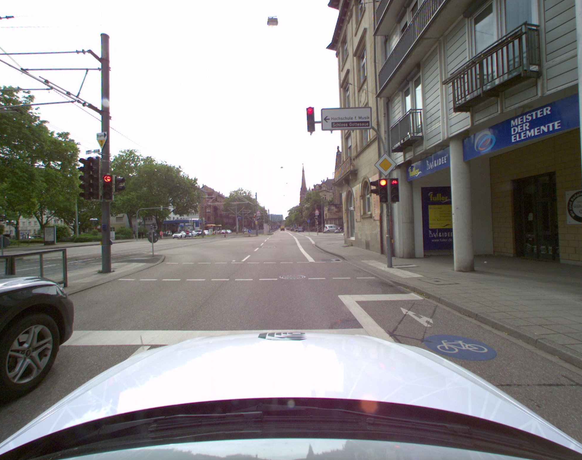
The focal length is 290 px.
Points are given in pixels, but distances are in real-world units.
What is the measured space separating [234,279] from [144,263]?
592 centimetres

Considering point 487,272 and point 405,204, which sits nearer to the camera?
point 487,272

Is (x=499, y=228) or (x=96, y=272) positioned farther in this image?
(x=499, y=228)

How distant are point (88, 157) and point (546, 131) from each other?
12.2 m

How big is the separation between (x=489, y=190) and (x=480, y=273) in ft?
19.9

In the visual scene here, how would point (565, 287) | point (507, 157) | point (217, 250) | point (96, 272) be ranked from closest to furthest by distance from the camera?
point (565, 287) → point (96, 272) → point (507, 157) → point (217, 250)

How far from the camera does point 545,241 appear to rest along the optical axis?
10768 mm

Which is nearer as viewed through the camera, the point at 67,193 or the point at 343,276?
the point at 343,276

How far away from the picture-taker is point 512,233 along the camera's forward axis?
11.5 meters

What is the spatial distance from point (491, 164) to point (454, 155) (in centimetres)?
522

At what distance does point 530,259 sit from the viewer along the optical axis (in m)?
10.6

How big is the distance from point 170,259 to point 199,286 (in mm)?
7183

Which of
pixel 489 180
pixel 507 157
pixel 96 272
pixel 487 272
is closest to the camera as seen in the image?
pixel 487 272

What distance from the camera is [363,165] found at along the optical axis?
1639 cm

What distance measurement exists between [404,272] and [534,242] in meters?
6.34

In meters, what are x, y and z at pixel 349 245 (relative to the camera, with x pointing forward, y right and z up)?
(20.23, 3.99, -1.07)

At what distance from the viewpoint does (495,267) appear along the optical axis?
9.08 metres

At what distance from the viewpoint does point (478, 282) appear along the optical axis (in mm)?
6869

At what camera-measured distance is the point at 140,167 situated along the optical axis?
68.7m

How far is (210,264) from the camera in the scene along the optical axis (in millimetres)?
11662

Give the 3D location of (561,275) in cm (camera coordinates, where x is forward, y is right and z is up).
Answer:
(741, 660, -111)

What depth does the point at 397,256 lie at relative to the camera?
41.4ft

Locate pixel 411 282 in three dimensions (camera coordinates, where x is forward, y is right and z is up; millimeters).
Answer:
(7228, 2919, -1257)
